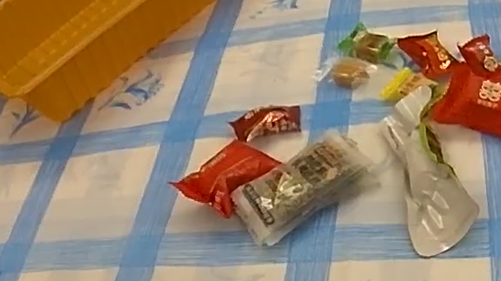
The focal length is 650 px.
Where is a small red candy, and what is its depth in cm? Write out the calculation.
Pixel: (238, 162)
Opposite edges: (198, 202), (250, 146)
Size in pixels = sqrt((250 - 198)^2 + (202 - 146)^2) = 76 px
Actual size: about 5.1 cm
Distance from the camera = focal length * actual size / size in pixels = 650 * 5.1 / 76 = 43.6 cm
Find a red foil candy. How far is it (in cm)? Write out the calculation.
Pixel: (272, 119)
Opposite edges: (233, 128), (300, 115)
Size in pixels = sqrt((300 - 233)^2 + (128 - 115)^2) = 68 px
Actual size: about 4.8 cm
Distance from the camera = focal length * actual size / size in pixels = 650 * 4.8 / 68 = 45.9 cm
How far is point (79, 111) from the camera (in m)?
0.542
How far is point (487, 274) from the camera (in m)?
0.356
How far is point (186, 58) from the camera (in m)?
0.551
